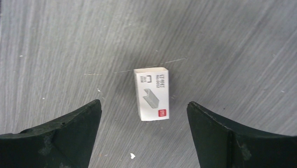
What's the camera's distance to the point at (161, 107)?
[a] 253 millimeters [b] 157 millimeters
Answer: [b] 157 millimeters
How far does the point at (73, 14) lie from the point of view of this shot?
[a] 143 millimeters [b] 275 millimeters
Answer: [a] 143 millimeters
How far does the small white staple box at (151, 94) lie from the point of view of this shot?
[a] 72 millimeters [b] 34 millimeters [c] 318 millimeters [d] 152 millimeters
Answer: [d] 152 millimeters
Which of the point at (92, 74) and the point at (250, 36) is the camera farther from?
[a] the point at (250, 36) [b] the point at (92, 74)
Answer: [b] the point at (92, 74)
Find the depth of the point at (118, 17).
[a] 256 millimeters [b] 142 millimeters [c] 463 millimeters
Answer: [b] 142 millimeters
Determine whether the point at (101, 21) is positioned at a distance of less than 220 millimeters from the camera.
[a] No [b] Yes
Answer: [b] Yes
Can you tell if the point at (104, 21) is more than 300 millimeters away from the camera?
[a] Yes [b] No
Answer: [b] No
